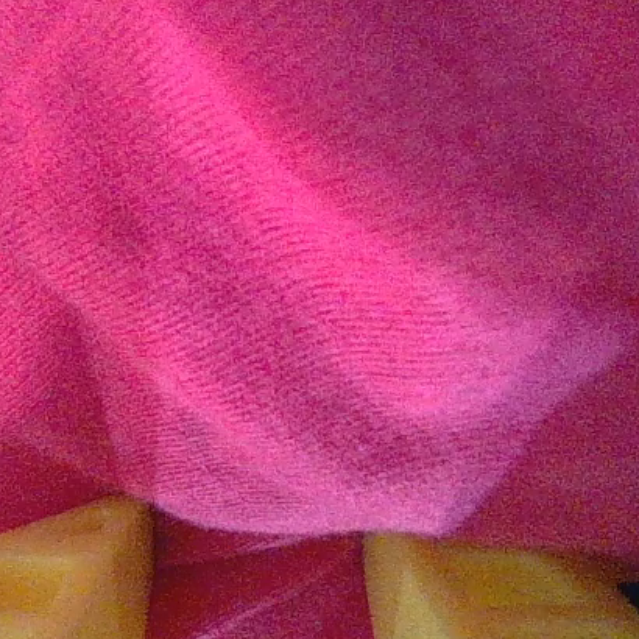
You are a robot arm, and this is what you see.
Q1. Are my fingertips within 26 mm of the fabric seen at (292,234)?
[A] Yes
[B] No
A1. [B] No

